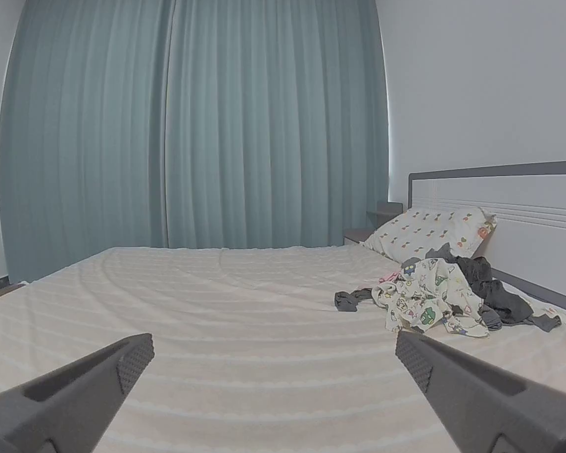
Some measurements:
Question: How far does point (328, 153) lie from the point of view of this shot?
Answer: ~185.0 cm

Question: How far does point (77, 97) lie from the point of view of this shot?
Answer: ~148.4 cm

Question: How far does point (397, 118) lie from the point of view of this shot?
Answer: ~171.2 cm

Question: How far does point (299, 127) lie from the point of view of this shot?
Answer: ~177.4 cm

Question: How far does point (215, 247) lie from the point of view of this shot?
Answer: ~180.4 cm

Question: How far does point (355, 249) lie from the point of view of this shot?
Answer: ~147.9 cm

